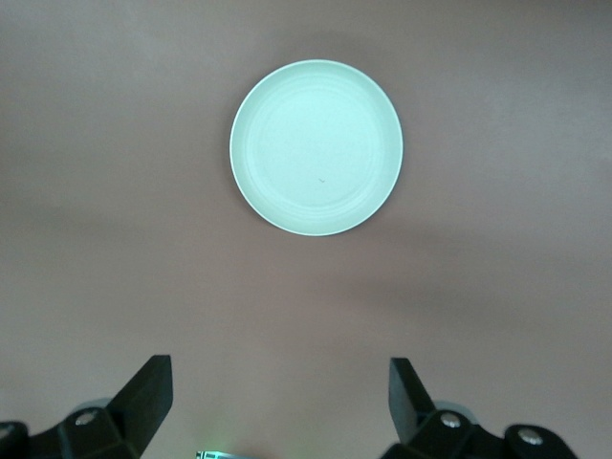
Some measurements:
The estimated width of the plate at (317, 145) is twenty-two centimetres.
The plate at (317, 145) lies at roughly forty-nine centimetres from the camera.
